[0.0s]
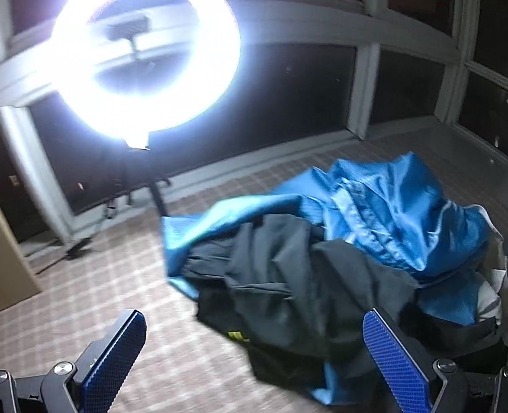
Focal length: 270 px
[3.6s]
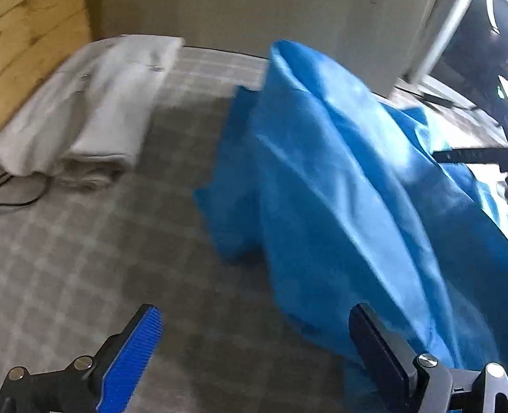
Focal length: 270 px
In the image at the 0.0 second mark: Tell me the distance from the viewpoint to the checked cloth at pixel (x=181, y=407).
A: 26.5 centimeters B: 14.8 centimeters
A
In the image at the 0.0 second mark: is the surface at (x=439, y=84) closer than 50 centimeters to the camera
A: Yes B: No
B
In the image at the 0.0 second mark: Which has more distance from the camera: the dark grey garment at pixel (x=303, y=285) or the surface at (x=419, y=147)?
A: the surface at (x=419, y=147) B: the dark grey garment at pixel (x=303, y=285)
A
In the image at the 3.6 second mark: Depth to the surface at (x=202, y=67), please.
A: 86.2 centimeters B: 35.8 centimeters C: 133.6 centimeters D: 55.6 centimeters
B
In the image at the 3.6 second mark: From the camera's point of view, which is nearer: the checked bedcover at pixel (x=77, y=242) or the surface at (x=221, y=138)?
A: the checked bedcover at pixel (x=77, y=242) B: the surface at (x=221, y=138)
A
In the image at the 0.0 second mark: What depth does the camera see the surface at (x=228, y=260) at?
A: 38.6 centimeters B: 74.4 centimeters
A
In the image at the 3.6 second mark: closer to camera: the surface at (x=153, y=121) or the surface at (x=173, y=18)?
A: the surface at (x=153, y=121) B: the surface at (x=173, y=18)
A
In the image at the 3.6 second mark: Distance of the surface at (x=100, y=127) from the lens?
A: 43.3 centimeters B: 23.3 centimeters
B
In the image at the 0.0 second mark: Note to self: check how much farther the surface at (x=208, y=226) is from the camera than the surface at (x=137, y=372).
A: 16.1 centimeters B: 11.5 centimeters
B
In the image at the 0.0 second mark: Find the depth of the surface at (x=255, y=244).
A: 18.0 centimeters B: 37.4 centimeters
B
